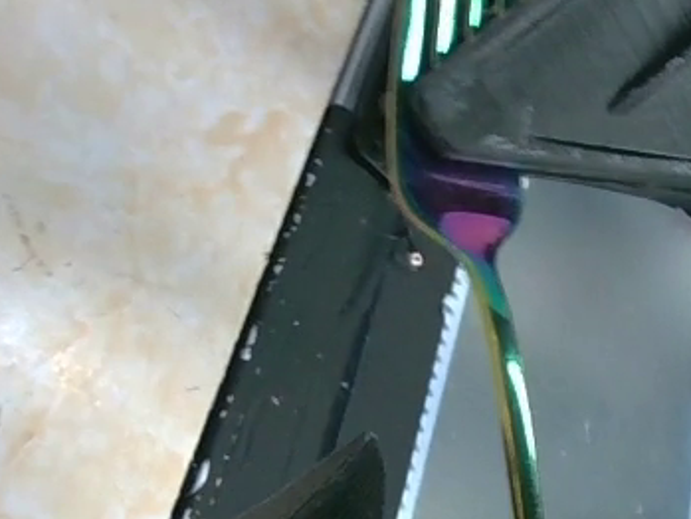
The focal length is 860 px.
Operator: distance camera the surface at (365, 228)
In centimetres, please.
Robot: 47.0
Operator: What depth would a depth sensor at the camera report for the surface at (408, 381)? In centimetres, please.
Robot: 46.9
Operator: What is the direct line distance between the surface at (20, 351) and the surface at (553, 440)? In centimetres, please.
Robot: 34.6
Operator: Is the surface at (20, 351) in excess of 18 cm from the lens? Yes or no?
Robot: yes
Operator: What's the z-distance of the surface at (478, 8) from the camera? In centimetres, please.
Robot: 14.6
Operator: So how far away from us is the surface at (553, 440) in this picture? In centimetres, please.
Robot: 55.9
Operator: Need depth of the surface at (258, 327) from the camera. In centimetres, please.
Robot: 41.1
